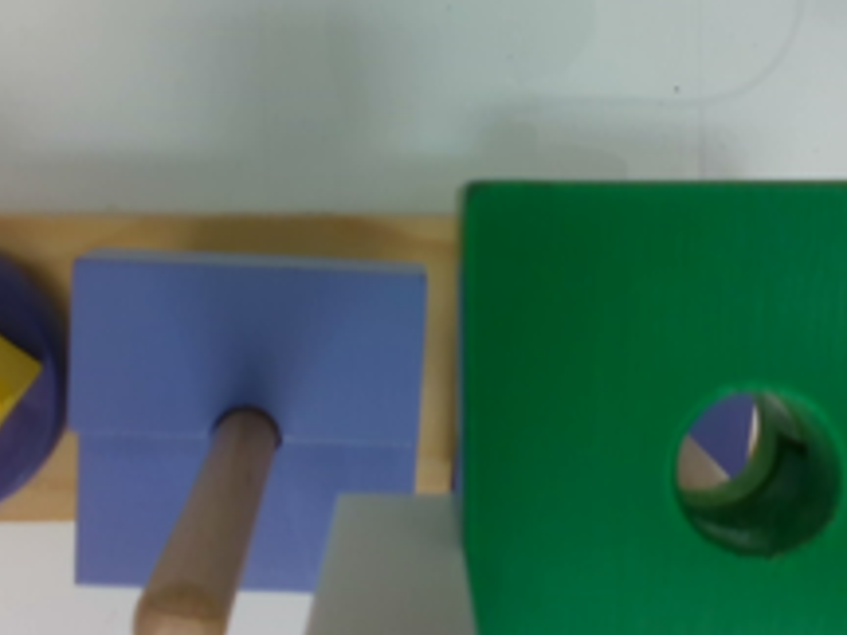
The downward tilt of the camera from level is 81 deg.
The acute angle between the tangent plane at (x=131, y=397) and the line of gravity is 86 deg.
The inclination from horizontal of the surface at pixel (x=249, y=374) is 2 deg.
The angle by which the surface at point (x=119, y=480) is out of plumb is 74 deg.
